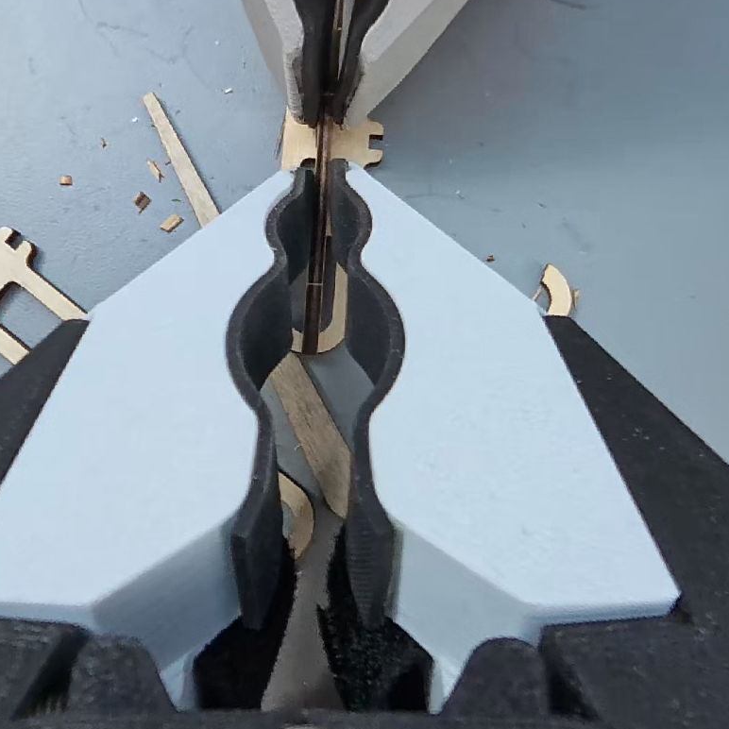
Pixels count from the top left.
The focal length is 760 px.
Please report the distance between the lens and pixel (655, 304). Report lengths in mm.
155
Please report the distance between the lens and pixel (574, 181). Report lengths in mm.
155
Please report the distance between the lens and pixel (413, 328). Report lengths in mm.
95
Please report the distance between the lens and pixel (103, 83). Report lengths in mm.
157
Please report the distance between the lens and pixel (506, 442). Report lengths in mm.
82
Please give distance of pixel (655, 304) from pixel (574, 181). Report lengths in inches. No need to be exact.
1
